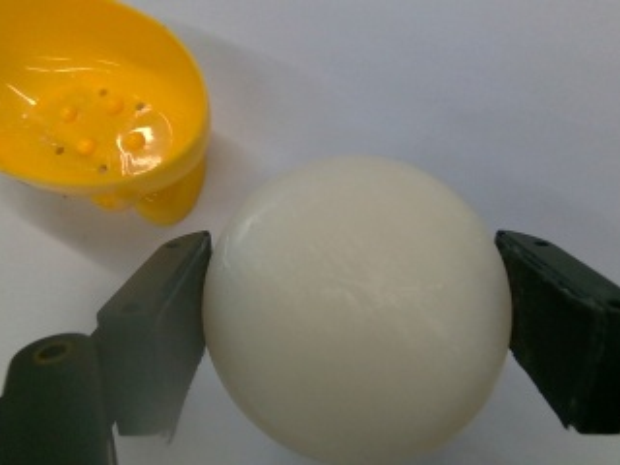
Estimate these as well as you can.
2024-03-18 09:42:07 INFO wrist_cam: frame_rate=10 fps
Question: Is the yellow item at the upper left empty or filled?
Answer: Empty

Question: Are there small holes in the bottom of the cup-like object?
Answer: Yes, there are small holes in its bottom.

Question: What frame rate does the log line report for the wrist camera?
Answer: 10 fps

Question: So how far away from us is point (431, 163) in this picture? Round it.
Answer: Approx. 18 cm.

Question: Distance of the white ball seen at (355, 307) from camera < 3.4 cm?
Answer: No.

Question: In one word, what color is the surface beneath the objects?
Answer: White

